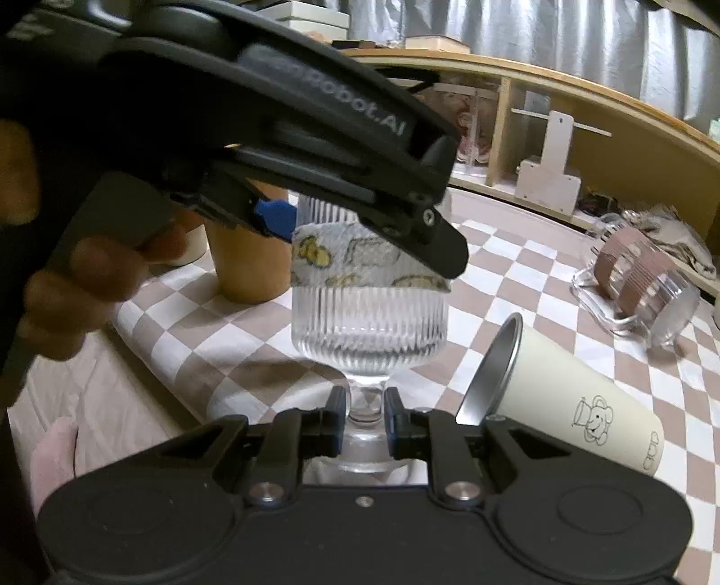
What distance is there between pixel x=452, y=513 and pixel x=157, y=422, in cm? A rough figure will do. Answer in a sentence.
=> Taking depth into account, pixel x=452, y=513 and pixel x=157, y=422 are 28 cm apart.
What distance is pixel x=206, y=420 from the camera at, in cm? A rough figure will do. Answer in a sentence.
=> Pixel x=206, y=420 sits 19 cm from the camera.
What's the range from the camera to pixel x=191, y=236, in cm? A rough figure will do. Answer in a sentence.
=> The z-distance from the camera to pixel x=191, y=236 is 29 cm.
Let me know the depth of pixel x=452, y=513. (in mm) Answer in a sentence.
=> In this image, the depth of pixel x=452, y=513 is roughly 50 mm.
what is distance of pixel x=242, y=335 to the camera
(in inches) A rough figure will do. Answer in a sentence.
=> The camera sees pixel x=242, y=335 at a depth of 9 in.
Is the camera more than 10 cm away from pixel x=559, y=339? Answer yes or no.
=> Yes.
